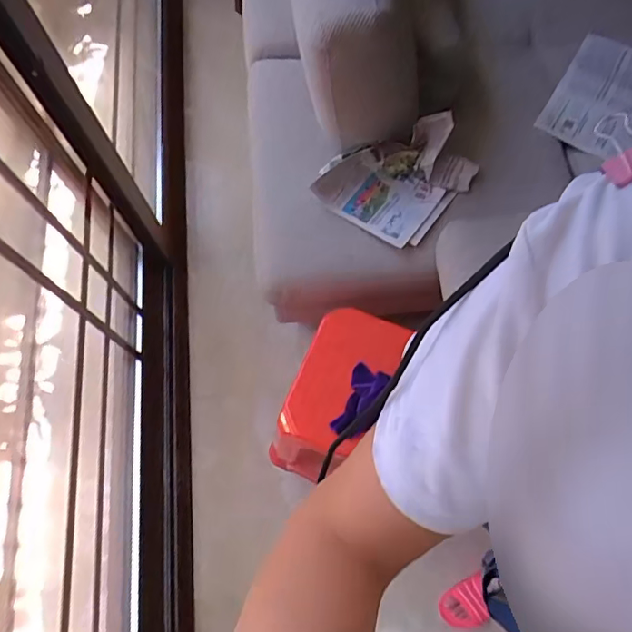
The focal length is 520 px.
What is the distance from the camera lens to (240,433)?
141.9cm

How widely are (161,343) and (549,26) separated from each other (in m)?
1.26

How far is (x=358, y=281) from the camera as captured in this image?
1.11m

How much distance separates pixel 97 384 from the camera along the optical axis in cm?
110.4

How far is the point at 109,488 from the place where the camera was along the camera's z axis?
1217 millimetres

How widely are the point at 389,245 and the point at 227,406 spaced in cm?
64.9

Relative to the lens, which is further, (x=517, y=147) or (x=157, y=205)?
(x=157, y=205)

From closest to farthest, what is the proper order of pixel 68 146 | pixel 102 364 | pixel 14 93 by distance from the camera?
pixel 14 93
pixel 68 146
pixel 102 364

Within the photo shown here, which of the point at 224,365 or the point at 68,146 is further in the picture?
the point at 224,365

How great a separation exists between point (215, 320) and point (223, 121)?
24.94 inches

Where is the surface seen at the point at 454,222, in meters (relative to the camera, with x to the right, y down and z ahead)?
(0.274, -0.186, 1.027)

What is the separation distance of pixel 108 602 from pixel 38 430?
1.629 ft

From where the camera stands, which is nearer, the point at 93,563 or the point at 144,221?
the point at 93,563

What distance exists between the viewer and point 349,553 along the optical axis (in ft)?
1.05

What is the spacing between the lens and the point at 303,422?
92.7 cm

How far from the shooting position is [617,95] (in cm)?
116.5

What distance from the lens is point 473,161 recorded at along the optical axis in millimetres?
1099

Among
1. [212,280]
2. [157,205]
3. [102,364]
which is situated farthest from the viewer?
[157,205]

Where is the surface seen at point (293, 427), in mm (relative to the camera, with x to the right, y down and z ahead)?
(-40, 200, 931)

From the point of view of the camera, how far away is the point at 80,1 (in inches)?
69.56

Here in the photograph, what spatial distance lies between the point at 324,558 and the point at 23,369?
1.32 m

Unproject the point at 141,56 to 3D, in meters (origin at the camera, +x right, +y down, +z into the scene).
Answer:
(-0.502, -0.745, 1.489)

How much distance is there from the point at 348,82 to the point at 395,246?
1.103 ft
